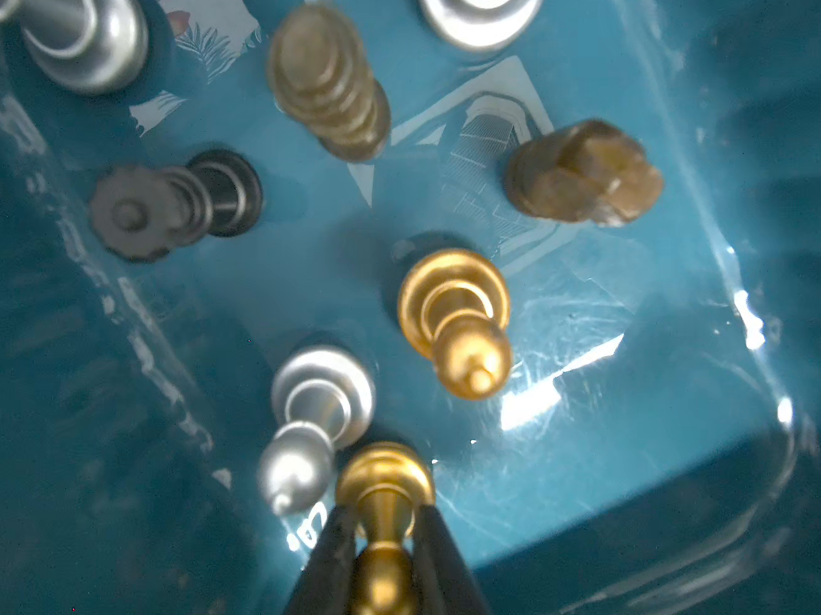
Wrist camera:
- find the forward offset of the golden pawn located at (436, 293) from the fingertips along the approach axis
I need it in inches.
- 0.7 in.
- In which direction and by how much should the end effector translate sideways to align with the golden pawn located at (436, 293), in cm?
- Something like 1.0 cm to the right.
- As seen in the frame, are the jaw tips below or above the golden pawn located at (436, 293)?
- In the frame, the jaw tips are below the golden pawn located at (436, 293).
